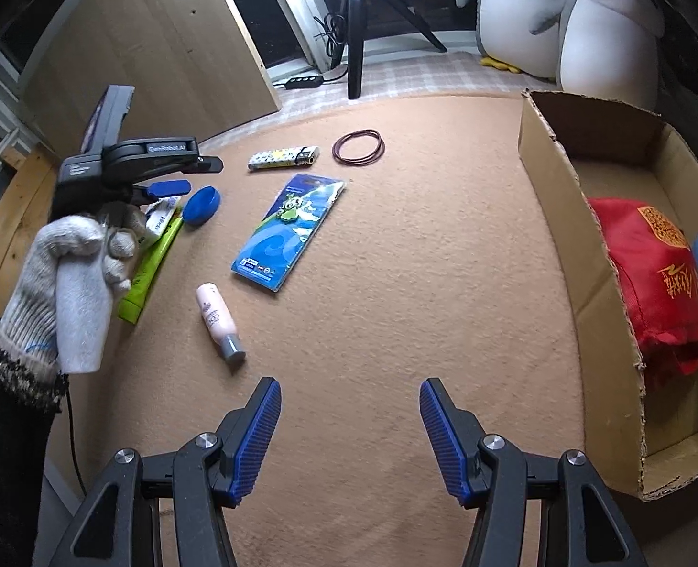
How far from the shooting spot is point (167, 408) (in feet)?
0.683

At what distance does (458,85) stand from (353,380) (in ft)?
1.152

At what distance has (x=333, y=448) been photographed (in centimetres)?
16.0

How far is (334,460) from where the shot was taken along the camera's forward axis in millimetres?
156

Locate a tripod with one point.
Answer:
(355, 33)

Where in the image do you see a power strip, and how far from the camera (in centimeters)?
(306,81), 37.5 centimeters

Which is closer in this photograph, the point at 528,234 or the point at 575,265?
the point at 575,265

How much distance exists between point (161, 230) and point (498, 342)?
34.6cm

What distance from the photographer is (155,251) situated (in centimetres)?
28.9

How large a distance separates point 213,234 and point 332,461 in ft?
0.782

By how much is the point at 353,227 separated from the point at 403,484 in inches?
7.19

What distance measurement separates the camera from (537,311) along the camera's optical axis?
6.19 inches

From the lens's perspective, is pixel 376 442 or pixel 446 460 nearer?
pixel 446 460

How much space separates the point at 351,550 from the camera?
0.410 ft

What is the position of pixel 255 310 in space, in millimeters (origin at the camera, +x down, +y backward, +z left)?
(20, -221, 73)

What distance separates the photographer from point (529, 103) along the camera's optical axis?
14.8 centimetres

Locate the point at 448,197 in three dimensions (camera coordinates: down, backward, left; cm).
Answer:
(-6.7, -21.3, -7.6)

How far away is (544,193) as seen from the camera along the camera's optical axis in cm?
17.2

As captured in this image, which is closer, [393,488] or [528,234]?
[393,488]
